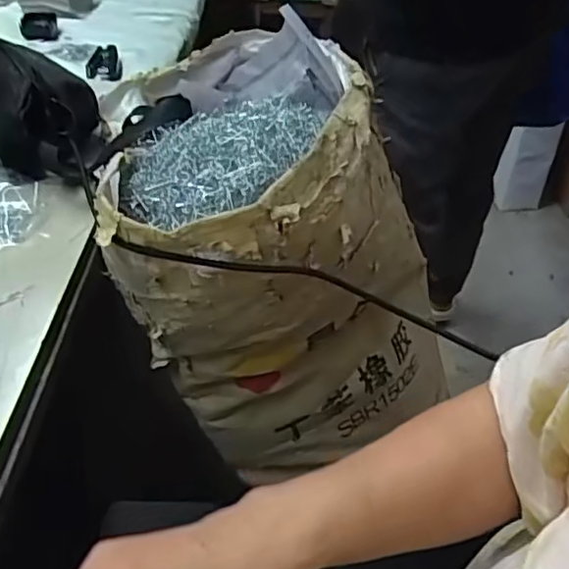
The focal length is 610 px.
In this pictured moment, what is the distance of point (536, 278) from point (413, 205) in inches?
42.80

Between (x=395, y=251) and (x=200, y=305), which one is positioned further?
(x=395, y=251)

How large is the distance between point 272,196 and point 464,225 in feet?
2.916

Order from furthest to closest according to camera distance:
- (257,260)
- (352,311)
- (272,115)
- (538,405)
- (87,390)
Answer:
(87,390) → (352,311) → (272,115) → (257,260) → (538,405)

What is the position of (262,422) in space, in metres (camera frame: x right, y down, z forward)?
(-0.025, 0.154, 0.695)

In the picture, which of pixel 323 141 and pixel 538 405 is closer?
pixel 538 405

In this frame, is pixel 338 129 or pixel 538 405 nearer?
pixel 538 405

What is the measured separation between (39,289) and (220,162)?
0.575 ft

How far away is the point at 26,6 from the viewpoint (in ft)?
3.431

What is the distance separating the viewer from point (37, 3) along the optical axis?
1044 mm

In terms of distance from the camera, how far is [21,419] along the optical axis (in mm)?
393

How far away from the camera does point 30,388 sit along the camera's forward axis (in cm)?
40.8

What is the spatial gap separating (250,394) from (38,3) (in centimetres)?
82.2

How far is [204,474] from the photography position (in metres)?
0.867

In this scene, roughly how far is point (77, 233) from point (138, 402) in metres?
0.316

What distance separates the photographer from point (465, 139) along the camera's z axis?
1.043m

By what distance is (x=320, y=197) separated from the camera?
48.4 centimetres

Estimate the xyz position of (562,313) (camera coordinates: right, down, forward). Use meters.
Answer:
(0.836, 0.086, 1.841)

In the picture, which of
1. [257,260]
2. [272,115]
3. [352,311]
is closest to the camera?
[257,260]

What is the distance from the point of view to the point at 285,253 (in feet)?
1.588

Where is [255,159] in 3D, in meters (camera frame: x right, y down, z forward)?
(-0.023, -0.100, 0.483)

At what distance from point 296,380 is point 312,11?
2017 millimetres

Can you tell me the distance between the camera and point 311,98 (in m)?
0.663
